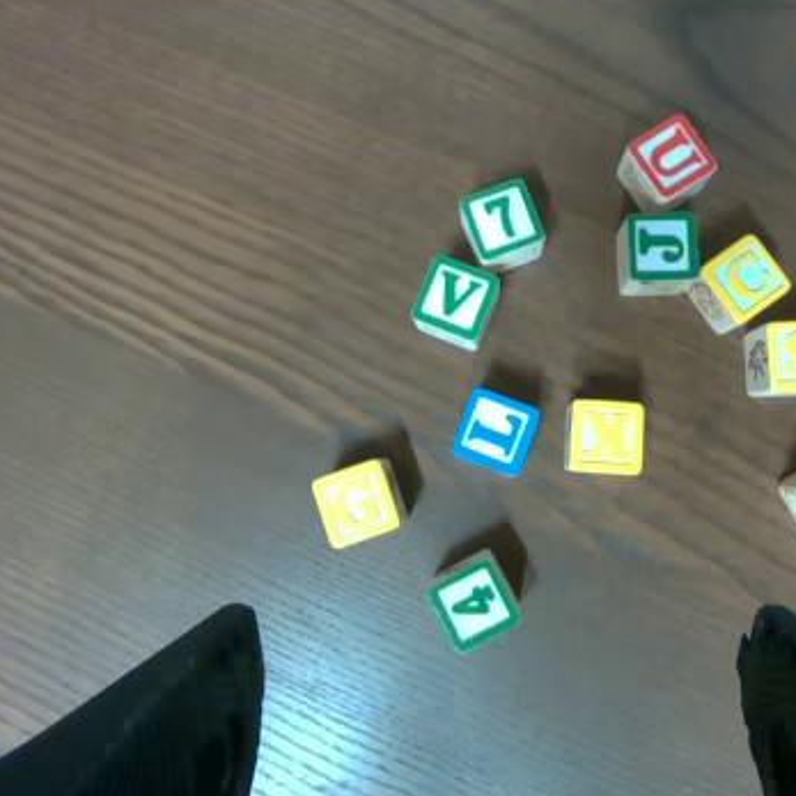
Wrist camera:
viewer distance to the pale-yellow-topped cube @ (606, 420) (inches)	12.3
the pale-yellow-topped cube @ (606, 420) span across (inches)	1.3
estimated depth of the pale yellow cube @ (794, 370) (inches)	12.5
